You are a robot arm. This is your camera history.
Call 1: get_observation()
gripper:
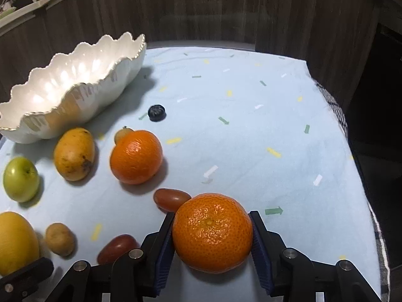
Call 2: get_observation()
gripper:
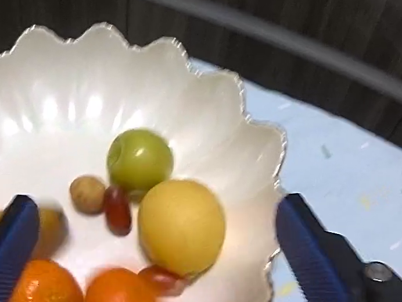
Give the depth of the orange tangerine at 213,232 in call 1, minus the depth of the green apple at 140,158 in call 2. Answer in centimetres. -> -15.0 cm
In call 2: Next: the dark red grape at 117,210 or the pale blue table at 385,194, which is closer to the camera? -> The dark red grape
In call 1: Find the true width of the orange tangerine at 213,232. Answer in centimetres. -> 4.2 cm
